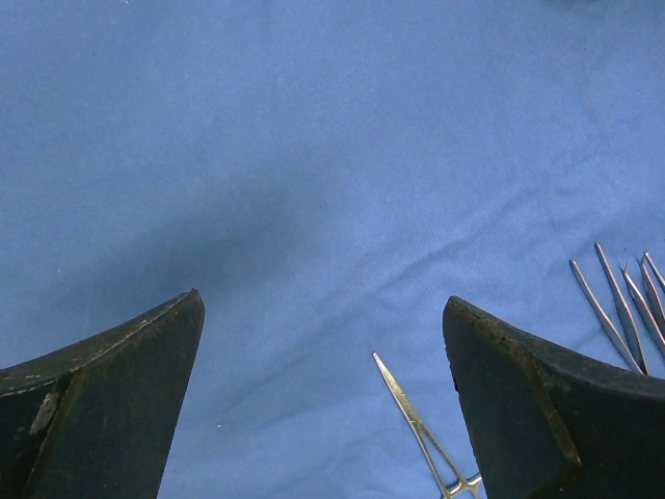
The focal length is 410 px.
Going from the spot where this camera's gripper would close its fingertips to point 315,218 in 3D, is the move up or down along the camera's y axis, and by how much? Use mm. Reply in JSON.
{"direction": "up", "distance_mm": 38}

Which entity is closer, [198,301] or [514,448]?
[514,448]

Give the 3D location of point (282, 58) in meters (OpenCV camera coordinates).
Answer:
(-0.023, -0.104, 0.219)

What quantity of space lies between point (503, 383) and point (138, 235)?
203mm

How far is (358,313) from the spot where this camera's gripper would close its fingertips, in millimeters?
109

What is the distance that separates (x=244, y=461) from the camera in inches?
10.51

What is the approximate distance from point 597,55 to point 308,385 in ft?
0.869

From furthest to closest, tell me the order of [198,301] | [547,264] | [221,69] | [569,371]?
[547,264] > [221,69] > [198,301] > [569,371]

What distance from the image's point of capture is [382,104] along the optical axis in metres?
0.230

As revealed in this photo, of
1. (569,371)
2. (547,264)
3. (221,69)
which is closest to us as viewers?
(569,371)

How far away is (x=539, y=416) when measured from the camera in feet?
0.265

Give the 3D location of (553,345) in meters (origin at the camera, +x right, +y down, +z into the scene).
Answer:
(0.054, 0.022, 0.096)

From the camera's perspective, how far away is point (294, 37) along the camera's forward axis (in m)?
0.217

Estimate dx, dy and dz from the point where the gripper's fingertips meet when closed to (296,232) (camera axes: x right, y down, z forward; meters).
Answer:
(-0.015, -0.031, 0.090)

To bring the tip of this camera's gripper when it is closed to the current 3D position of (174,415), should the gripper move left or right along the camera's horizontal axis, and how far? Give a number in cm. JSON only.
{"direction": "left", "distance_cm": 4.4}

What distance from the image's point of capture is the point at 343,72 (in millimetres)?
224

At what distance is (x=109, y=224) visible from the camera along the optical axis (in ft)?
0.742

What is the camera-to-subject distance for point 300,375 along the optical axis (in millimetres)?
258

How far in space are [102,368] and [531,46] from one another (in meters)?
0.263

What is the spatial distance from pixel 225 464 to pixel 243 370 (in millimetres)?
69

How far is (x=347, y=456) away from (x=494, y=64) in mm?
263

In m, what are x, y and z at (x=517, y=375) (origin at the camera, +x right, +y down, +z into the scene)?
(0.043, 0.027, 0.090)

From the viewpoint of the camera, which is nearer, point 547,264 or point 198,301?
point 198,301

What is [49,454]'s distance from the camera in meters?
0.069

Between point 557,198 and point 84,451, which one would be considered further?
point 557,198

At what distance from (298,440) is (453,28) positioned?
268mm

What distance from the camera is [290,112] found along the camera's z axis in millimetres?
225
